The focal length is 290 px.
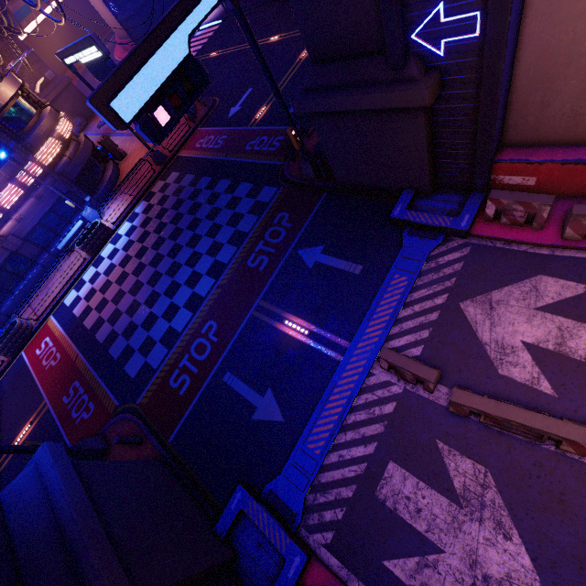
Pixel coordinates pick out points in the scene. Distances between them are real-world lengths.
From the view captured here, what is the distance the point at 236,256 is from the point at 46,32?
77366 mm

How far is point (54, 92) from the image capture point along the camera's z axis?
3341cm

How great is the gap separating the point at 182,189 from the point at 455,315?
17047mm

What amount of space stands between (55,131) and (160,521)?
23328 millimetres

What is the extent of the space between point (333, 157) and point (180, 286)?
9.04 m

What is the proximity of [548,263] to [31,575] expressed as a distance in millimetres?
13033

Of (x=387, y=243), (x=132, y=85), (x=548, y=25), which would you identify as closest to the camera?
(x=548, y=25)

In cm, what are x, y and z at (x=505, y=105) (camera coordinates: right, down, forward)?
(541, -476, 744)

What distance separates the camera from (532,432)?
20.5 feet

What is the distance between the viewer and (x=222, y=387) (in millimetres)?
10562

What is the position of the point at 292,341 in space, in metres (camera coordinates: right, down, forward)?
(-0.02, 1.67, 10.20)

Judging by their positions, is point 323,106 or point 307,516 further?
point 323,106

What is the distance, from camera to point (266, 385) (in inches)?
388

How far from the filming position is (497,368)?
24.1 ft

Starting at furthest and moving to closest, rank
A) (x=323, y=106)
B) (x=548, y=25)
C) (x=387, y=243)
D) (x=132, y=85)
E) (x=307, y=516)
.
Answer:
(x=387, y=243) → (x=323, y=106) → (x=307, y=516) → (x=132, y=85) → (x=548, y=25)

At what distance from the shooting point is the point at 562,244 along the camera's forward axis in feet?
25.7

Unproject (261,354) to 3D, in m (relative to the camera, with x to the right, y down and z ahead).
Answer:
(-1.13, 2.21, 10.49)

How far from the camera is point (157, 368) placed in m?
12.4

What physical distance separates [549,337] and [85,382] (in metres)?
17.9

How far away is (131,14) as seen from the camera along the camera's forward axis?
36844 millimetres

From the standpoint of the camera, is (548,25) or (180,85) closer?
(548,25)

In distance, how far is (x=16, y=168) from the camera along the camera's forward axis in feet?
59.9

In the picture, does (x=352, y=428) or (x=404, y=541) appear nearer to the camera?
(x=404, y=541)
